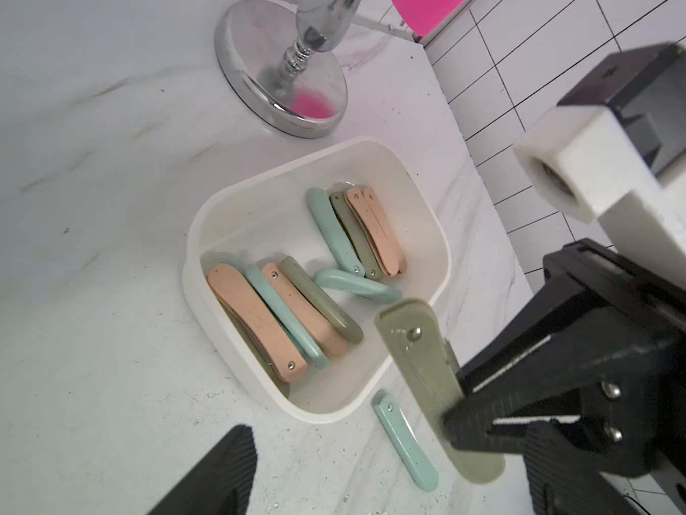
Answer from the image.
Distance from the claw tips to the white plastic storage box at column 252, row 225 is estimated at 0.237 meters.
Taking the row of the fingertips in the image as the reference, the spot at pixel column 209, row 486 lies below it.
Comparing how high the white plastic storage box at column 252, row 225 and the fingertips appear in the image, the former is higher.
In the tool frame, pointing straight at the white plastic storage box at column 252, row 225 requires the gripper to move down.
